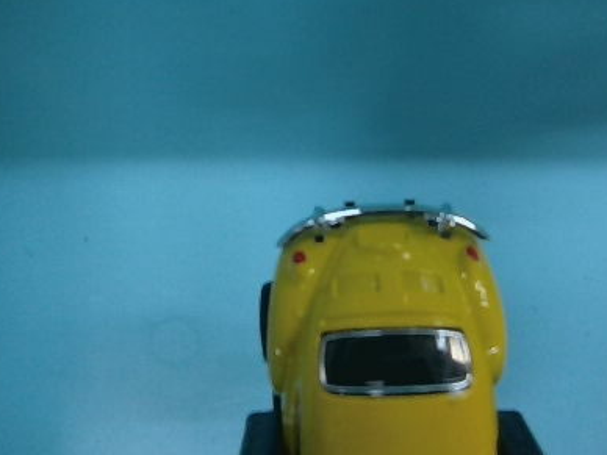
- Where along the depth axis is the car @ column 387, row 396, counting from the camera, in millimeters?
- 125 mm
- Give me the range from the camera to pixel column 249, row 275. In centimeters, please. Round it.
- 20 cm
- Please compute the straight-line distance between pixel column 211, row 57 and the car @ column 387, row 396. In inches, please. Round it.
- 4 in
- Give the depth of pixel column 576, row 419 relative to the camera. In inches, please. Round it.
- 8 in
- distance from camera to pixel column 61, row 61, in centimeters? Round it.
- 19 cm
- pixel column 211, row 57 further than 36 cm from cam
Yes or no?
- no
